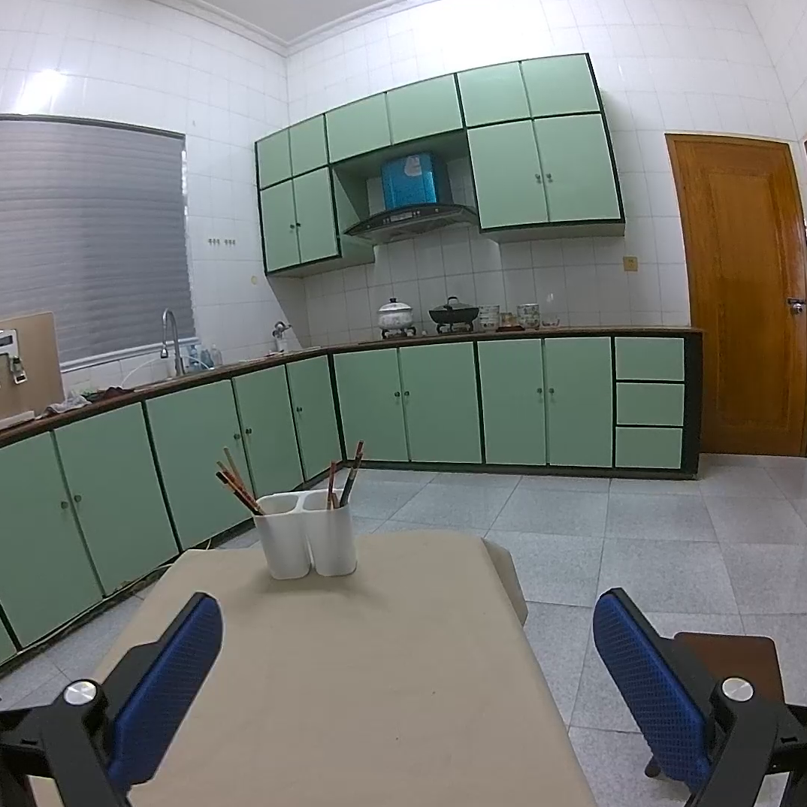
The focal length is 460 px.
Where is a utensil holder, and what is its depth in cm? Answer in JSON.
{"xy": [330, 527], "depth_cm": 68.0}
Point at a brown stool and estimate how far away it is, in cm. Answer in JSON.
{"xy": [747, 657], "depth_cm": 69.0}
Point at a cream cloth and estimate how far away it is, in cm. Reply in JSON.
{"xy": [371, 738], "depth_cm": 39.8}
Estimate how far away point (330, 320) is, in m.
3.333
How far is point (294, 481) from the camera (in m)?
2.528
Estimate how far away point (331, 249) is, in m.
2.694
